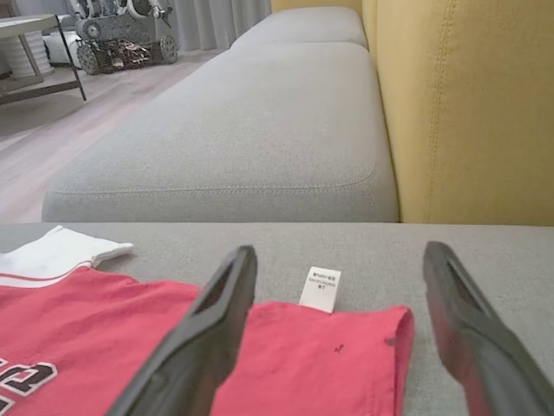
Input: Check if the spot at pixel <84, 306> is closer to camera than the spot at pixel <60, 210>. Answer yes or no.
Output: yes
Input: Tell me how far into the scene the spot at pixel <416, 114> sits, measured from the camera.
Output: roughly 513 mm
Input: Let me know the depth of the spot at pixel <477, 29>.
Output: roughly 413 mm
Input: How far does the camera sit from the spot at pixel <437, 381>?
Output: roughly 245 mm
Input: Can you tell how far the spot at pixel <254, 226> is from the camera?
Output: roughly 462 mm
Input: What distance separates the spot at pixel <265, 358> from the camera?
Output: roughly 273 mm
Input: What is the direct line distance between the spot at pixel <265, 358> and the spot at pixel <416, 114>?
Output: roughly 373 mm
